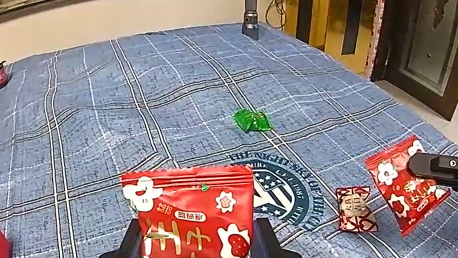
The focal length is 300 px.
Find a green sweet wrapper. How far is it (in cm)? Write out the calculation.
Location: (250, 121)
Edges: (234, 120), (269, 120)
Size in the image = 269 − 234 = 35 px
Actual size ≈ 5.4 cm
Depth = focal length × actual size ÷ size in the image = 300 × 5.4 ÷ 35 = 46.3 cm
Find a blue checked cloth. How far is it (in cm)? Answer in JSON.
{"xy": [32, 156], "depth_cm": 39.4}
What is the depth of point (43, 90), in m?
0.528
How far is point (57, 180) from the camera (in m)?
0.357
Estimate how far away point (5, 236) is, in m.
0.257
